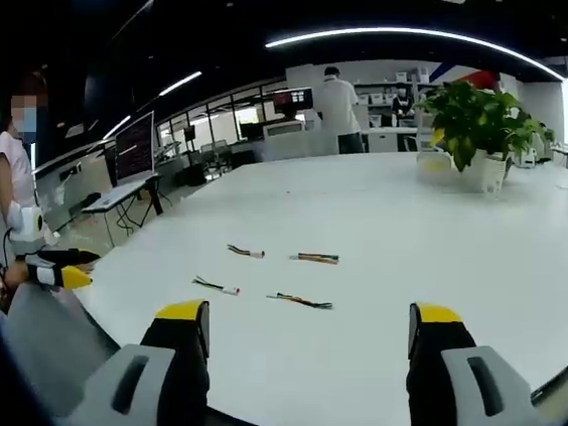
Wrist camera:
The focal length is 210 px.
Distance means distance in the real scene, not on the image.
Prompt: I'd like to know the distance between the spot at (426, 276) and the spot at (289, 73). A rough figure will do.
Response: 592 centimeters

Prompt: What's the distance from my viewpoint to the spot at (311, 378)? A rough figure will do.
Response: 16 centimeters

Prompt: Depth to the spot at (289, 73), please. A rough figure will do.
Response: 478 centimeters

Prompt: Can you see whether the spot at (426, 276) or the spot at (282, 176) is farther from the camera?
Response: The spot at (282, 176)

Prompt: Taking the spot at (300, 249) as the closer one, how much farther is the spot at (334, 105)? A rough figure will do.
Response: 200 centimeters

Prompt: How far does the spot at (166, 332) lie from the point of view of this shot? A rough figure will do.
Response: 7 centimeters

